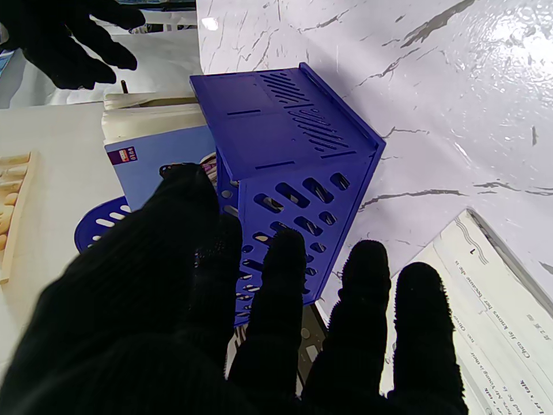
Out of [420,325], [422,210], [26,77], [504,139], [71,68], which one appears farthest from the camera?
[26,77]

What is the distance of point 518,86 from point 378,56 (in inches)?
4.34

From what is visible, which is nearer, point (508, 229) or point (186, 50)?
point (508, 229)

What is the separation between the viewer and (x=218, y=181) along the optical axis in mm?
330

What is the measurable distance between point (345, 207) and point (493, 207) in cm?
13.2

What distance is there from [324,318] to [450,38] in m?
0.353

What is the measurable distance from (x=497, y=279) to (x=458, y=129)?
0.091 m

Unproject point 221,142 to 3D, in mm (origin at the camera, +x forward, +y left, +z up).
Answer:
(250, 44, 52)

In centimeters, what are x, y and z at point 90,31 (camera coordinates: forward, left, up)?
(27.6, 16.5, 15.5)

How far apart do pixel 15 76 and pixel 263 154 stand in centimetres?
305.8

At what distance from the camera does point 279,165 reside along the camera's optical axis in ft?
0.781

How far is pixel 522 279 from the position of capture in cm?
17.4

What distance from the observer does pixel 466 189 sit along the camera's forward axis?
19.7cm

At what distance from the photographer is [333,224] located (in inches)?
12.37

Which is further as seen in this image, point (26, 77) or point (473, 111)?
point (26, 77)

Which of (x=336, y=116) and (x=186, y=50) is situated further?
(x=186, y=50)

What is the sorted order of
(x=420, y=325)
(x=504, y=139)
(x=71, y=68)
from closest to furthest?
(x=420, y=325) → (x=504, y=139) → (x=71, y=68)

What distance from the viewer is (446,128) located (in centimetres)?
20.2

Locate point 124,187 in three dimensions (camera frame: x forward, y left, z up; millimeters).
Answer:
(312, 153, 20)

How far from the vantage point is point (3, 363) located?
496 mm

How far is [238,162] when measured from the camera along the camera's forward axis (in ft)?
0.770

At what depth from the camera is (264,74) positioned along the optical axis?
33.9cm

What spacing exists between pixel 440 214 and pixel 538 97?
8.8 cm
